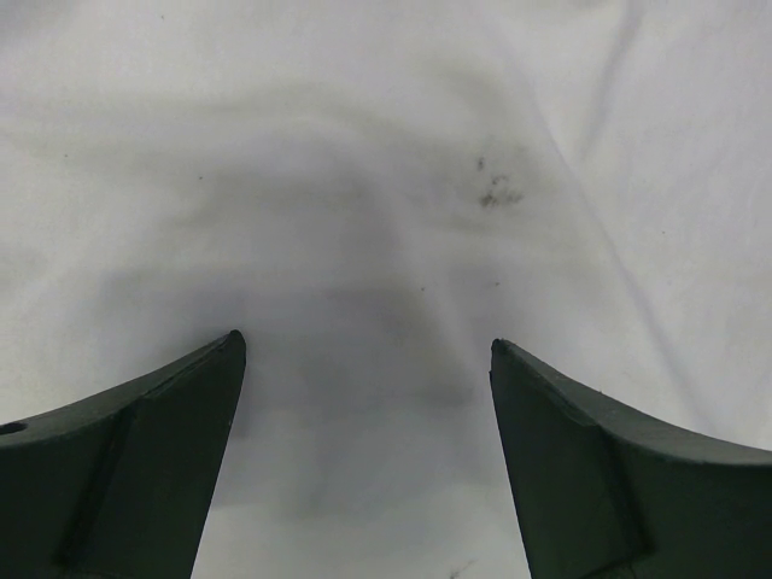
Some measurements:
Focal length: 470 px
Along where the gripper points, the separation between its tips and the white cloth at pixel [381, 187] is 5.1 centimetres.
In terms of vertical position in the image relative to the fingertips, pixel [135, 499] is further down.
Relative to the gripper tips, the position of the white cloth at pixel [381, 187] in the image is higher.
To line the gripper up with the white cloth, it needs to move 0.4 centimetres to the right.
